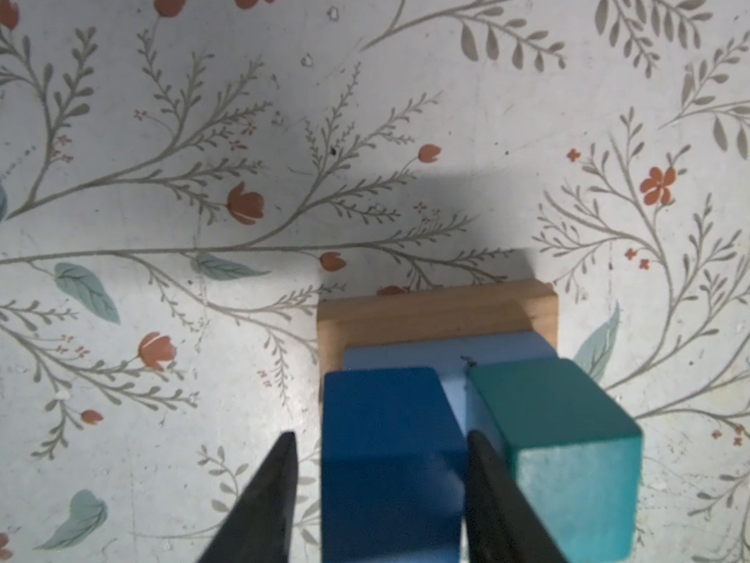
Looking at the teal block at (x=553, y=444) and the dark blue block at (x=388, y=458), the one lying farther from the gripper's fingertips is the teal block.
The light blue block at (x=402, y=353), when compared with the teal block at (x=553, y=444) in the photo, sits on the left.
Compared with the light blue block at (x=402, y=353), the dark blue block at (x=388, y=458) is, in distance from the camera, closer.
